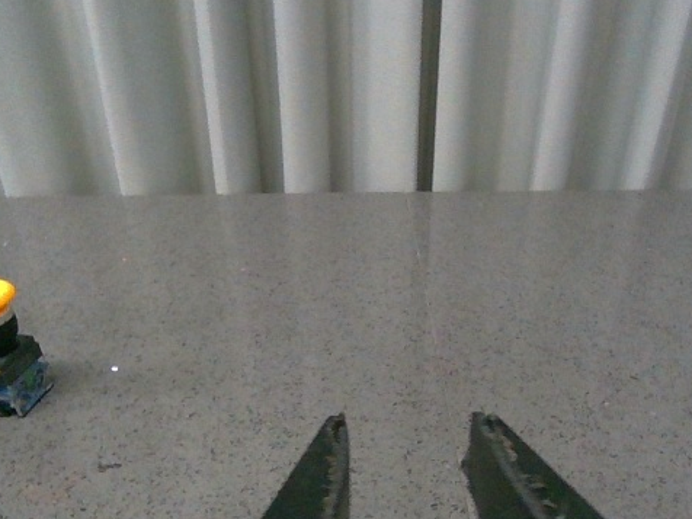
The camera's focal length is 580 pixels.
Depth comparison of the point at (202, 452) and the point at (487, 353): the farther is the point at (487, 353).
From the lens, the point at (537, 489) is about 74 millimetres away.
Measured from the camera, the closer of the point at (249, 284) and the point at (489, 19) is the point at (249, 284).
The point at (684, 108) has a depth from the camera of 693 millimetres.
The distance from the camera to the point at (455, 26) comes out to 633 millimetres.
